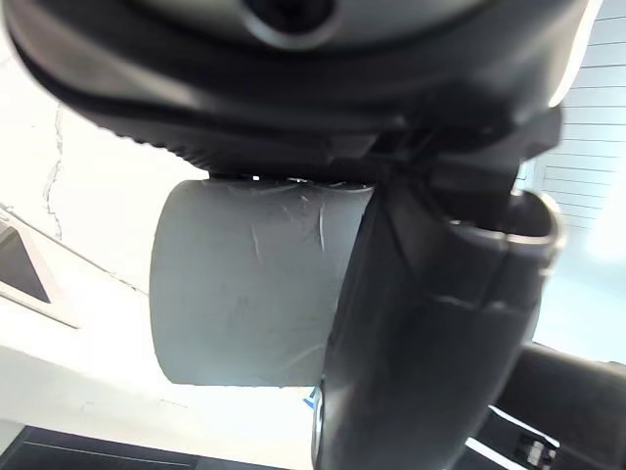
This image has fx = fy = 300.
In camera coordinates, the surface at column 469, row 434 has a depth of 7 centimeters.
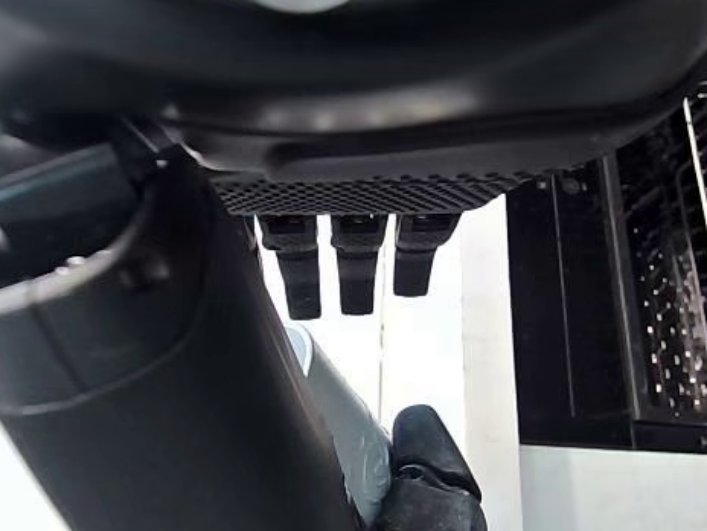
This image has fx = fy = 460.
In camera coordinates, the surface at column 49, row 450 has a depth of 5 centimeters.
